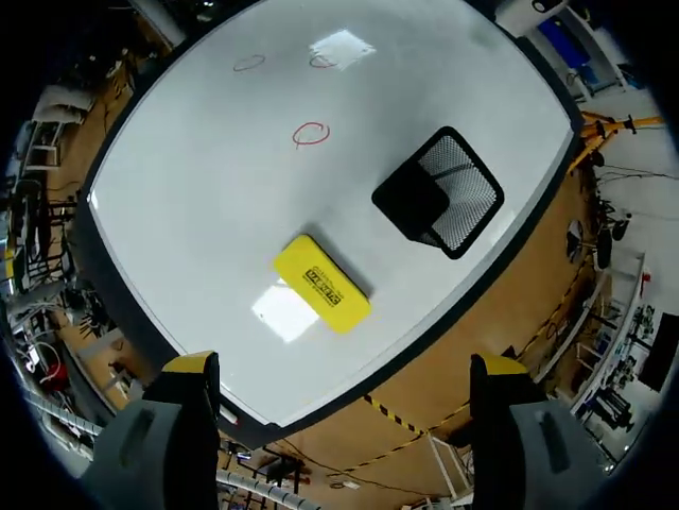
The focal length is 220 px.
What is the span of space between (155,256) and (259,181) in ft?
0.63

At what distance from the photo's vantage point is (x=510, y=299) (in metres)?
1.15

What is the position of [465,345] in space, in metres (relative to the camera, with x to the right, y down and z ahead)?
(0.750, 0.534, 1.180)

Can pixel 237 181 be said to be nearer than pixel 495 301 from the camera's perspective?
Yes

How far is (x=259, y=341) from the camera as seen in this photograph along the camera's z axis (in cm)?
26.2

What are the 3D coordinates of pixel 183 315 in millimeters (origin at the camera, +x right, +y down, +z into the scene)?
(-231, 78, 251)

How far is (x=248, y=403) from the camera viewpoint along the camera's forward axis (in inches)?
11.10

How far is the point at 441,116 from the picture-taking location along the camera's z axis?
0.737 feet

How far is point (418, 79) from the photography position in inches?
8.40

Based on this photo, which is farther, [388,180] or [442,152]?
[388,180]

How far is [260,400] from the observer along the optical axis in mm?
281

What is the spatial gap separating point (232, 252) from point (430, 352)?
1247 millimetres

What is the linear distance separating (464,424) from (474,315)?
116.3 centimetres

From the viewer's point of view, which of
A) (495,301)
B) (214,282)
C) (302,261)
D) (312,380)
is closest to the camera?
(302,261)

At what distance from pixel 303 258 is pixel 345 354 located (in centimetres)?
13.9

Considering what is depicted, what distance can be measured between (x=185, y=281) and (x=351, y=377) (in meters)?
0.26

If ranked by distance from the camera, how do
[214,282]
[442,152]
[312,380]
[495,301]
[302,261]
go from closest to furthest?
[442,152] → [302,261] → [214,282] → [312,380] → [495,301]

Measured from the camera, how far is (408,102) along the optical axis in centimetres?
22.0

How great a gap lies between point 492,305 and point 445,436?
1288 millimetres

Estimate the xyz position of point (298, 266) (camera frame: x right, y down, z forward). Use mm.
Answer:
(-47, 6, 222)

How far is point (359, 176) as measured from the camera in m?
0.23

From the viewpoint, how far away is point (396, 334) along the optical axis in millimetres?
269

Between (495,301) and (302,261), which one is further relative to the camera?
(495,301)
